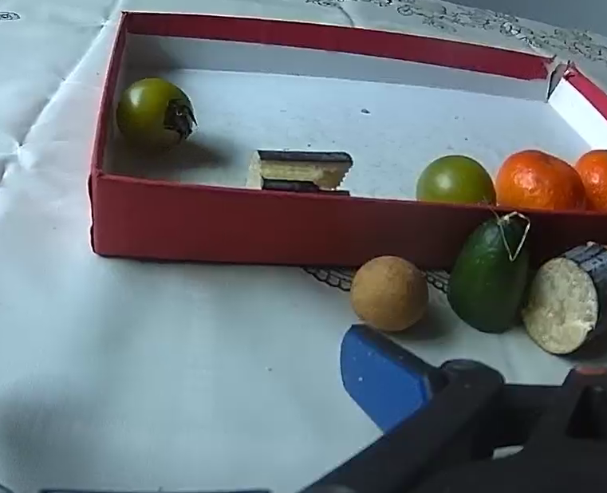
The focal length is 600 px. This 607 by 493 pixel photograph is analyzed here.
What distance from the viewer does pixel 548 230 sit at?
0.740ft

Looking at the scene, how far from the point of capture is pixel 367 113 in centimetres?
33.3

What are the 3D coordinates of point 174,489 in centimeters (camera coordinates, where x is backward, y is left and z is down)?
(-13.8, 2.9, 6.2)

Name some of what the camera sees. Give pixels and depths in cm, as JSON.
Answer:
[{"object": "tray", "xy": [252, 223], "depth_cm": 20.0}, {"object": "dark cane chunk", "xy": [580, 300], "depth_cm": 20.0}, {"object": "green fruit", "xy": [490, 276], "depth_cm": 20.1}]

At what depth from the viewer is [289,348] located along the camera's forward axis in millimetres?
188

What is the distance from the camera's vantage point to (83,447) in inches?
5.57

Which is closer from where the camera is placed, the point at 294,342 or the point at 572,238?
the point at 294,342

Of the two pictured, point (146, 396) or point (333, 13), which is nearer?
point (146, 396)

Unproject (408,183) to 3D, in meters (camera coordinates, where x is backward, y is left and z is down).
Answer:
(-0.280, -0.051, -0.029)

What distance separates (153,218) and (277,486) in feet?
0.314

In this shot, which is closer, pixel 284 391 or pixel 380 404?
pixel 380 404

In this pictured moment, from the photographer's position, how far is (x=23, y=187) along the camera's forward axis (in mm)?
226

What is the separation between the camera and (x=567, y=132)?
379mm

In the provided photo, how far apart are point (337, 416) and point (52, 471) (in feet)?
0.265

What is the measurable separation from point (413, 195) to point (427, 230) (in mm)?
61

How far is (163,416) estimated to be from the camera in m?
0.156

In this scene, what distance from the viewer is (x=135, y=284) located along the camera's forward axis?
196mm

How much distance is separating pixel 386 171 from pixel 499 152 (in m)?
0.089
